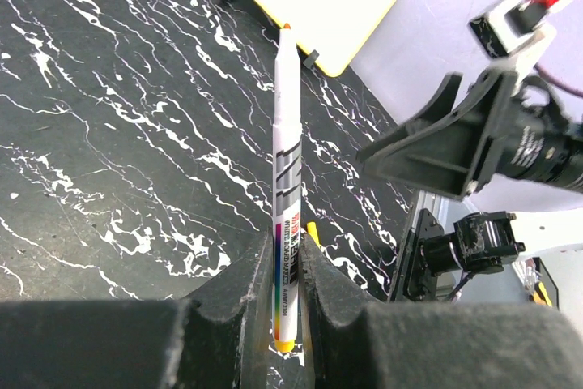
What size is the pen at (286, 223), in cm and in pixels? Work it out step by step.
Real size: about 12.4 cm
Edges: (285, 352), (288, 24)
Apparent size = sqrt((288 - 285)^2 + (352 - 24)^2) = 328 px
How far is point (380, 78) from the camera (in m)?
0.700
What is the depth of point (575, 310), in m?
2.271
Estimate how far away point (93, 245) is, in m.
0.287
